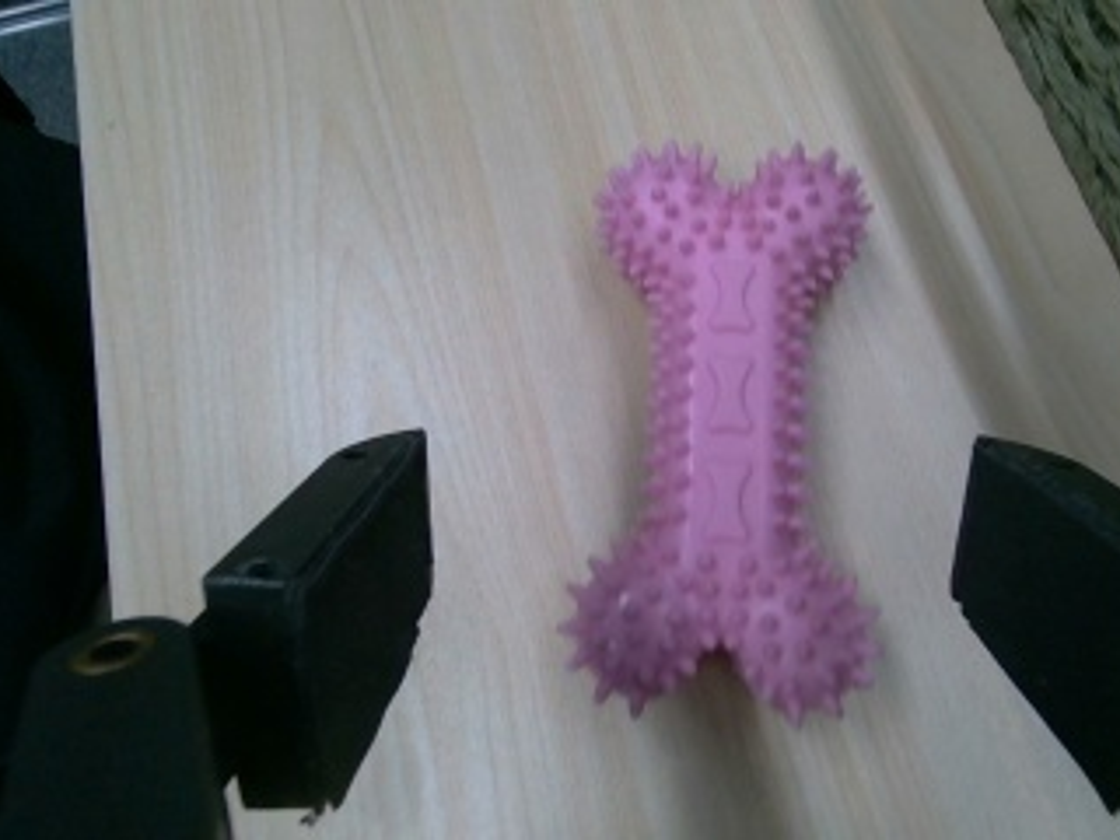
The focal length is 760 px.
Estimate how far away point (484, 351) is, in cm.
18.4
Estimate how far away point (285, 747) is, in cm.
6.8
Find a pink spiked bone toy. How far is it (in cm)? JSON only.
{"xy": [715, 579], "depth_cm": 13.8}
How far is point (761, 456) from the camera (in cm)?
14.5
